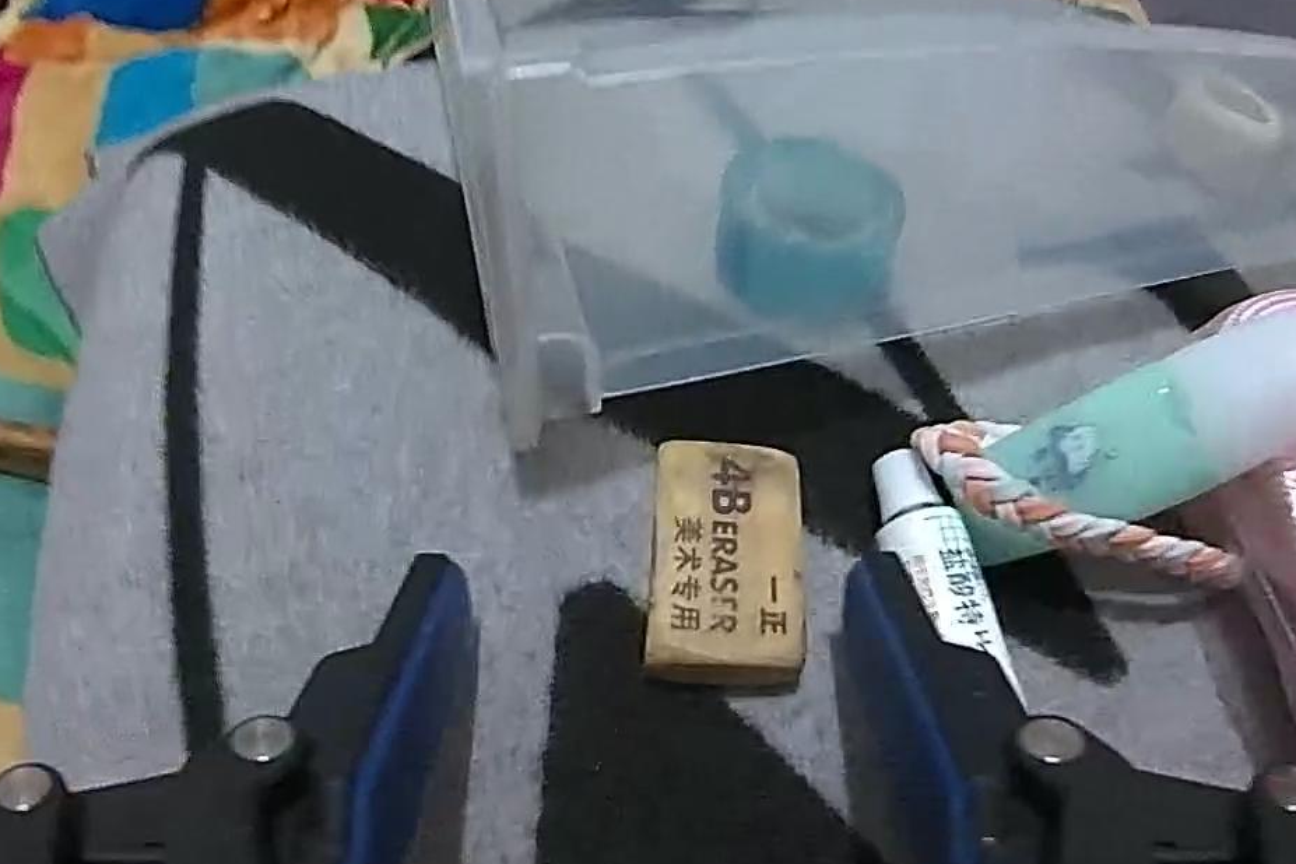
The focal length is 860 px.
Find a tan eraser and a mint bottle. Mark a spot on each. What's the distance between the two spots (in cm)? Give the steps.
Tan eraser: pixel (727, 566), depth ≈ 12.8 cm
Mint bottle: pixel (1165, 434), depth ≈ 11.9 cm
Gap in the image plane ≈ 7.2 cm
Depth gap = 12.8 - 11.9 = 0.9 cm
Straight-line distance = √(gap in the image plane² + depth gap²) = √(7.2² + 0.9²) = 7.3 cm
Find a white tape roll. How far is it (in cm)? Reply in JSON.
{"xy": [1228, 126], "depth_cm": 14.8}
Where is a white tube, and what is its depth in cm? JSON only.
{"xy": [941, 559], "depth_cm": 12.5}
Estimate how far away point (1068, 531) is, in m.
0.121
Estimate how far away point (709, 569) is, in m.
0.128
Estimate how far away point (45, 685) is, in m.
0.114
